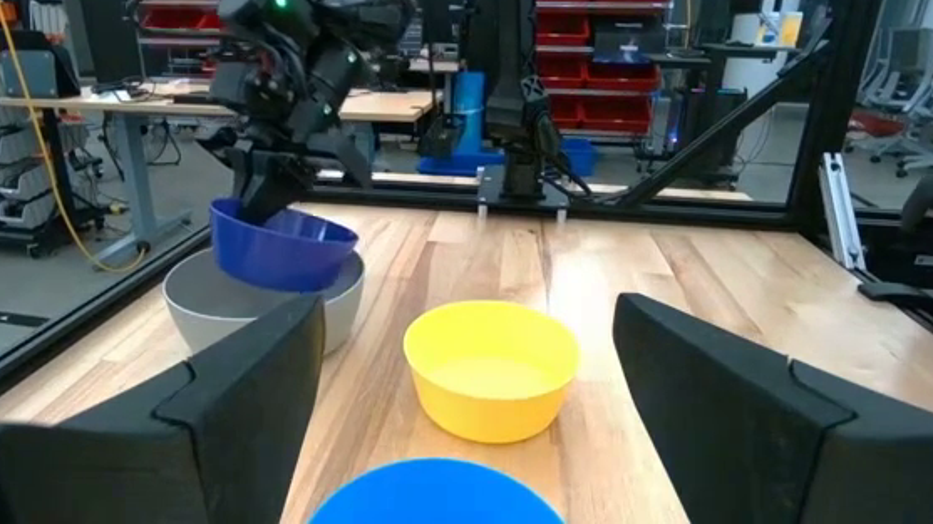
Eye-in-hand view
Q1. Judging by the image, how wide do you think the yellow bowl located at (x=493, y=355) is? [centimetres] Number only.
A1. 10.6

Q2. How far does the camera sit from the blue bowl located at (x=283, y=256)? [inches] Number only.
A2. 15.4

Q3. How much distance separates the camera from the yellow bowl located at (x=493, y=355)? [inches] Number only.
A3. 16.4

